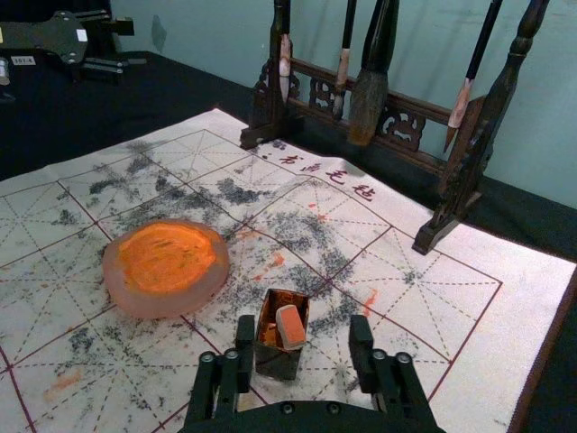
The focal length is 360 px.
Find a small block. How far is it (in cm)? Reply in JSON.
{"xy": [289, 325], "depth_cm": 17.4}
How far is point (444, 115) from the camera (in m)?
0.29
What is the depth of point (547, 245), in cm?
31.4
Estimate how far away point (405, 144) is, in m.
0.33
